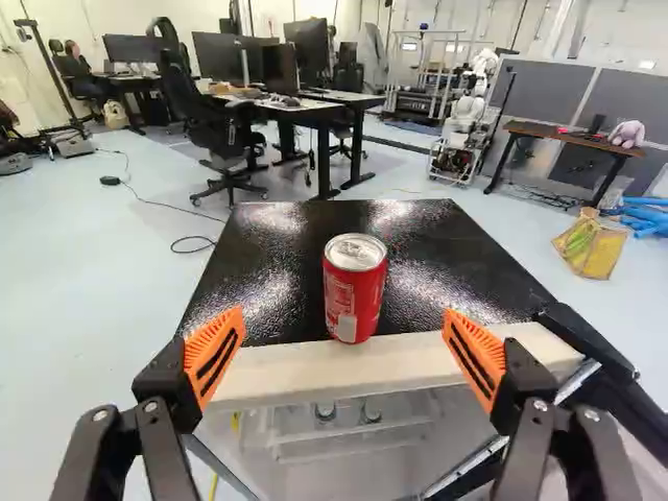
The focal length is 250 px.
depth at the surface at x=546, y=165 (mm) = 2623
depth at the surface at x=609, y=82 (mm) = 2113
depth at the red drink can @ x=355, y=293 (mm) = 216
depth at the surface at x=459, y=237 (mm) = 439
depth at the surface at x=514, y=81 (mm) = 2513
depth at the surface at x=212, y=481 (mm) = 747
